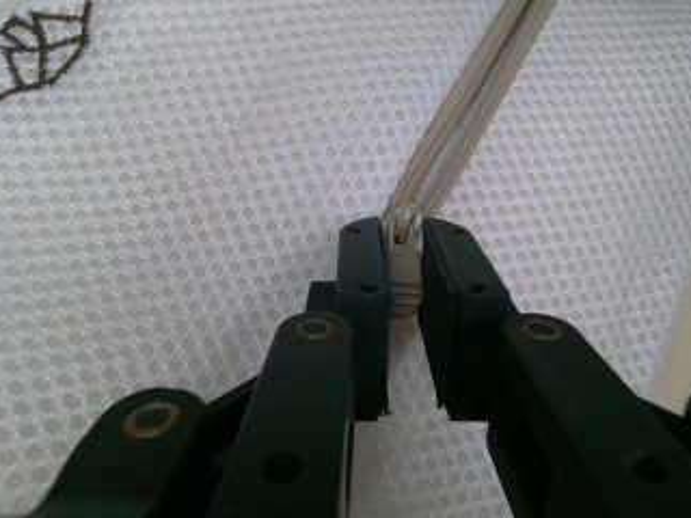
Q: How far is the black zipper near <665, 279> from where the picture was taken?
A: No black zipper visible
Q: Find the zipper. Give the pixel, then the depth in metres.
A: <463, 119>, 0.129 metres
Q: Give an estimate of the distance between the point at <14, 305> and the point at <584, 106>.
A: 0.157 metres
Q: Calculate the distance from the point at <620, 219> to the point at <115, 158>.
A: 0.135 metres
